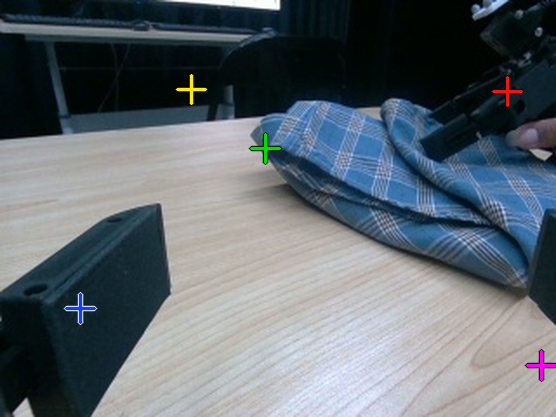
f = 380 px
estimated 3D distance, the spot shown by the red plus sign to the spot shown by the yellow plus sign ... 79 inches
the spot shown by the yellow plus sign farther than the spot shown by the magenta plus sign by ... 76 inches
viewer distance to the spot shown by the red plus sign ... 10 inches
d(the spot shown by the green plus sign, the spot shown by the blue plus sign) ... 10 inches
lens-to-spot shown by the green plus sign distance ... 13 inches
